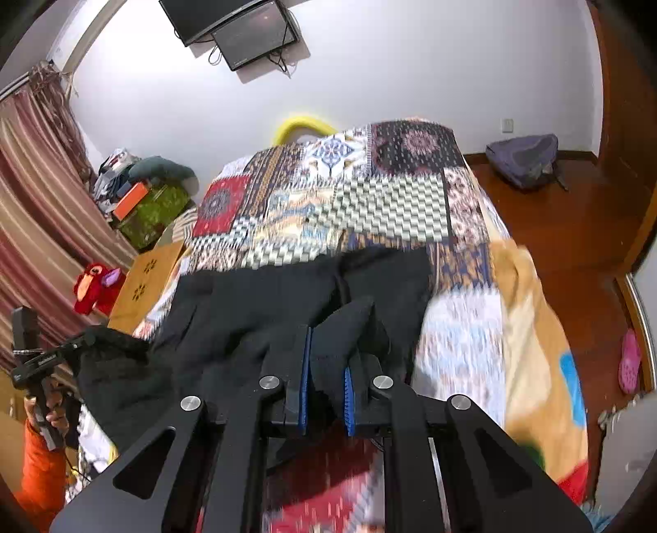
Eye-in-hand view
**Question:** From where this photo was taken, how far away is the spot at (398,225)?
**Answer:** 18.2 inches

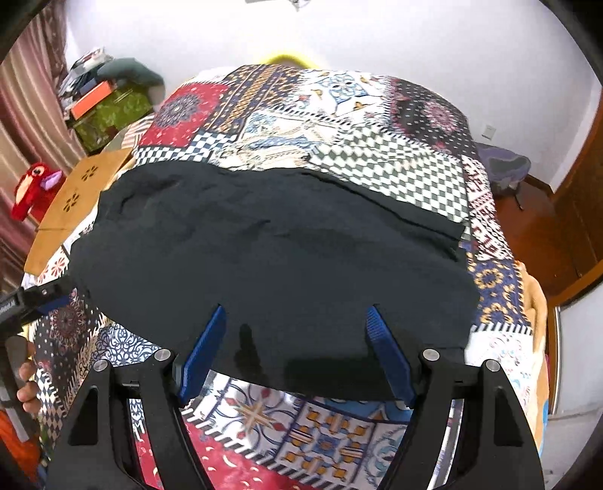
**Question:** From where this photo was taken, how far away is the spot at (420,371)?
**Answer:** 2.4 inches

